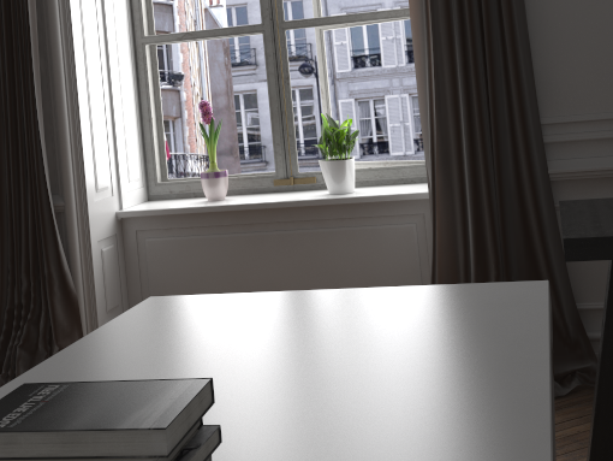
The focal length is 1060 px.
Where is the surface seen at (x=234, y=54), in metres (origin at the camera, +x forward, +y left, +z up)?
(7.94, 0.54, 1.32)

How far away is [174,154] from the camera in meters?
8.06

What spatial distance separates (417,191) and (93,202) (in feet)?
4.66

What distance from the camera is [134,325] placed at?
2.22 meters

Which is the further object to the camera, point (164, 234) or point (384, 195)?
point (164, 234)

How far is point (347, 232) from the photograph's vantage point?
4.77 m

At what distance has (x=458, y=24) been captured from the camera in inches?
161

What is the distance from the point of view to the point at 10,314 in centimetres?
467

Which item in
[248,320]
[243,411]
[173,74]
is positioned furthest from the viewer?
[173,74]

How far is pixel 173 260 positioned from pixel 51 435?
375 centimetres

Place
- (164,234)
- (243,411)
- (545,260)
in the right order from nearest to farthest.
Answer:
(243,411)
(545,260)
(164,234)

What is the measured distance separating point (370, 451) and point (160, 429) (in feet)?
1.01

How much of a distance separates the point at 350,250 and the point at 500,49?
3.90 feet

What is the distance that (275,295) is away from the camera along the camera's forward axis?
2.40 meters

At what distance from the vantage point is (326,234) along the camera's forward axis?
4.79 m

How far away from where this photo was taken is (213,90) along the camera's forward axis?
798 cm

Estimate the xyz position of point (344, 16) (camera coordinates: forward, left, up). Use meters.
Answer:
(4.93, -0.18, 1.00)

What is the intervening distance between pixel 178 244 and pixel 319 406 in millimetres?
3424

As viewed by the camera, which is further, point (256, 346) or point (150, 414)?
point (256, 346)

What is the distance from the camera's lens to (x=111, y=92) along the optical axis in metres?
4.91

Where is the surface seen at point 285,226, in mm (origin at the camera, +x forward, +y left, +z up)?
(4831, 95, 19)

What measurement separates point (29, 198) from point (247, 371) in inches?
118
